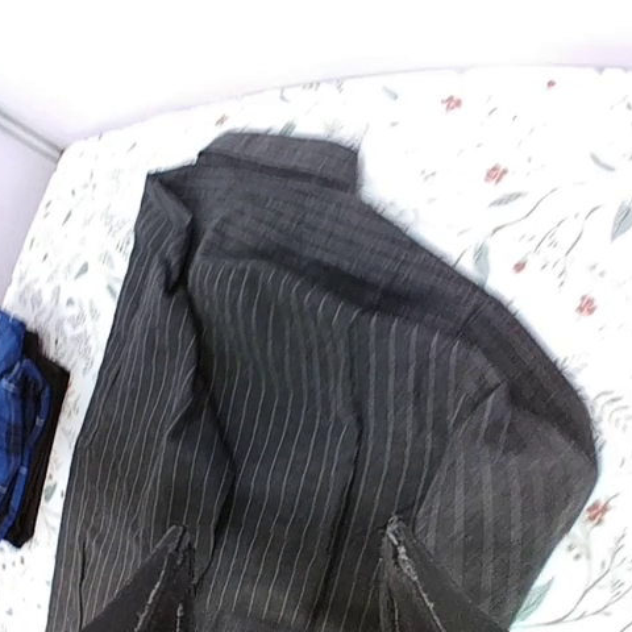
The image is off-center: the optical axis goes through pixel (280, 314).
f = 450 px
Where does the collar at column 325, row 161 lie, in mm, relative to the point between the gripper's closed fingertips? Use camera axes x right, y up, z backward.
(32, 165, -225)

